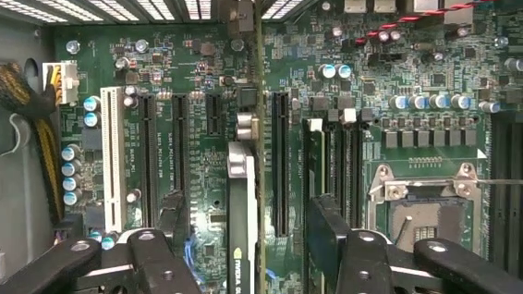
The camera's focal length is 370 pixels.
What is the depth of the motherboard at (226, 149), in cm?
23.5
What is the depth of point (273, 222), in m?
0.229
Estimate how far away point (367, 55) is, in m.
0.229
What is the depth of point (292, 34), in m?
0.226
